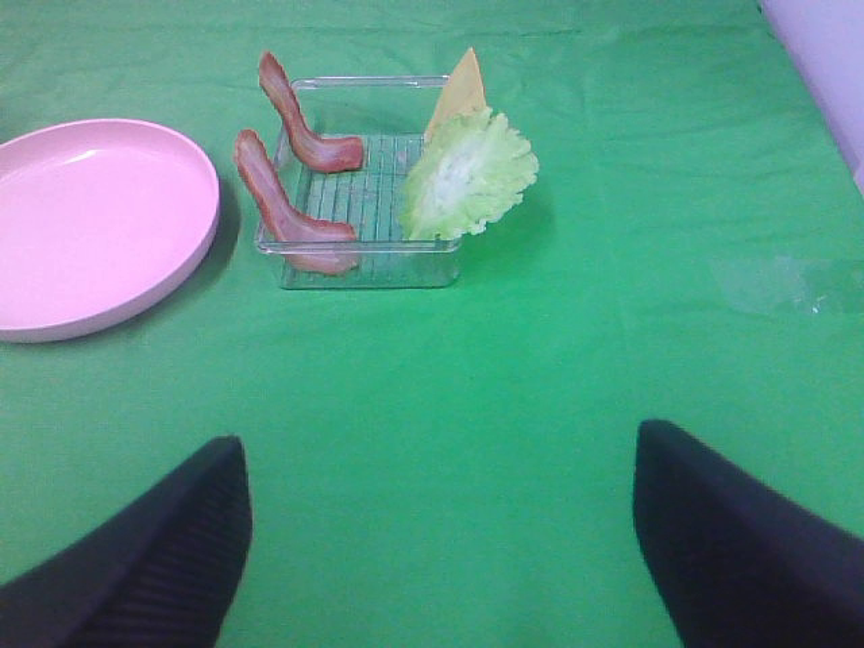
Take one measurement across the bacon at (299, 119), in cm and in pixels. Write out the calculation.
True span ≈ 9.6 cm
Edge pixels: (259, 81), (351, 169)
Span in the image = √((351 − 259)² + (169 − 81)²) = 127 px
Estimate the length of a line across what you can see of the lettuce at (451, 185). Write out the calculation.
True span ≈ 10.2 cm
Edge pixels: (402, 226), (518, 132)
Span in the image = √((518 − 402)² + (226 − 132)²) = 149 px
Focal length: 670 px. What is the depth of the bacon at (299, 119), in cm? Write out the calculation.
Distance = focal length × true span ÷ span in the image = 670 × 9.6 ÷ 127 = 50.6 cm
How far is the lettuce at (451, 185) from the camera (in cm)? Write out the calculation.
Distance = focal length × true span ÷ span in the image = 670 × 10.2 ÷ 149 = 45.9 cm
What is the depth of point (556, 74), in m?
0.621
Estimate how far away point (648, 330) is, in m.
0.433
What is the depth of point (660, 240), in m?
0.485
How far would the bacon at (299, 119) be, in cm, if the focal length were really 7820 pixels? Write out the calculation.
Distance = focal length × true span ÷ span in the image = 7820 × 9.6 ÷ 127 = 591.1 cm
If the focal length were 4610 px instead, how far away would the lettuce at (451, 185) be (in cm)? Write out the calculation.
Distance = focal length × true span ÷ span in the image = 4610 × 10.2 ÷ 149 = 315.6 cm
